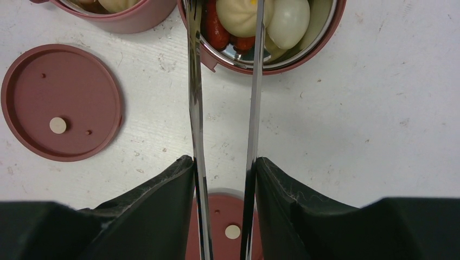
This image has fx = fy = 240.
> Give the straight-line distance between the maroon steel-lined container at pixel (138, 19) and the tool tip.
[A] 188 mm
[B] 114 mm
A
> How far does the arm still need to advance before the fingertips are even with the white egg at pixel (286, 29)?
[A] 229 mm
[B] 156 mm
B
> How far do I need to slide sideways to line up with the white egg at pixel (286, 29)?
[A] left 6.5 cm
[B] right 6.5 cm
B
